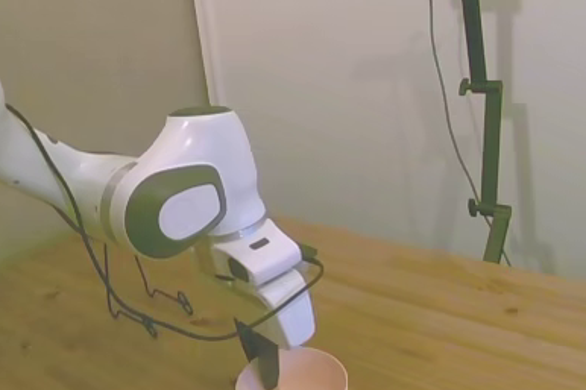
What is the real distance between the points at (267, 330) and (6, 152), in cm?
32.2
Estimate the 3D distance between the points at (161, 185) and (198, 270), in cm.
22.8
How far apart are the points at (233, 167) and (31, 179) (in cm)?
20.1
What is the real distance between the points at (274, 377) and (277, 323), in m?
0.131
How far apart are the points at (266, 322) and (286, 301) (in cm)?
4.8
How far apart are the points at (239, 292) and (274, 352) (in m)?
0.090
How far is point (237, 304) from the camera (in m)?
0.677
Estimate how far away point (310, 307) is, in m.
0.614
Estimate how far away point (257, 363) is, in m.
0.710
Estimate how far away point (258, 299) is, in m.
0.635
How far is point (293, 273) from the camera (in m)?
0.616
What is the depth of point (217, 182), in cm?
58.9
